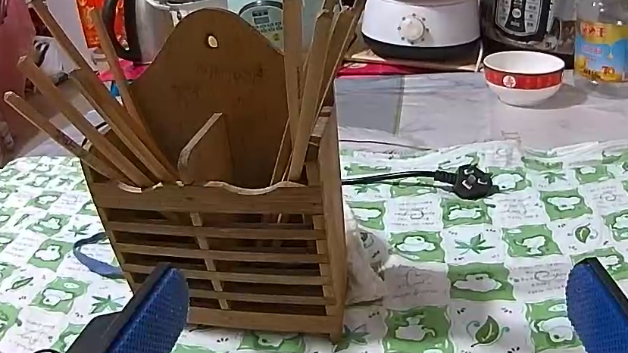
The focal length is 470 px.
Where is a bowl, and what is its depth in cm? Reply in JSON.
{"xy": [518, 77], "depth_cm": 60.8}
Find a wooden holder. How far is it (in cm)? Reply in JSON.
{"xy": [261, 276], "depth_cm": 25.4}
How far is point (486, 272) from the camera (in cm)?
32.0
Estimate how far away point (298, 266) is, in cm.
25.6
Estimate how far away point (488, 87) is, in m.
0.721
